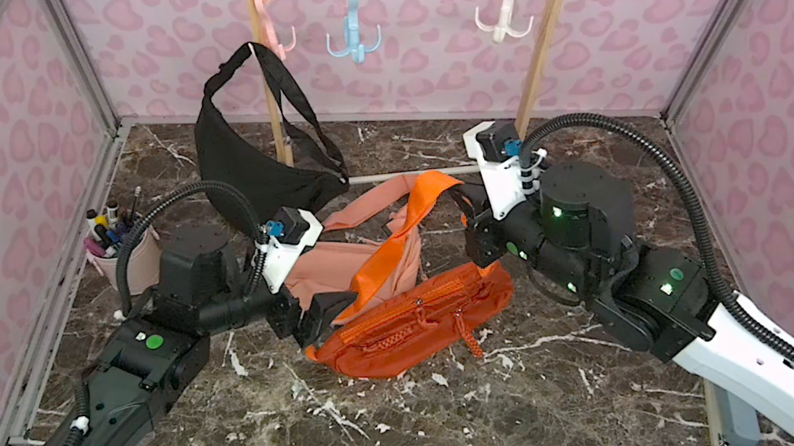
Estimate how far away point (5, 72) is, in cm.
93.9
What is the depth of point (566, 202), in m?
0.479
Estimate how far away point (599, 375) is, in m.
0.887
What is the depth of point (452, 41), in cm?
112.7
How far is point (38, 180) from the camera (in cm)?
102.8
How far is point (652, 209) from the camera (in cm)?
108.0
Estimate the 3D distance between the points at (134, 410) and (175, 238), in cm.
16.0
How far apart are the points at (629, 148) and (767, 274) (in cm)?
32.3
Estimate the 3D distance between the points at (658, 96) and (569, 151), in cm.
25.2
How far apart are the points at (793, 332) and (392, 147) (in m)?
0.738
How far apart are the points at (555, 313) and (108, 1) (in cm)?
94.0
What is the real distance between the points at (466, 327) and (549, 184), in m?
0.421
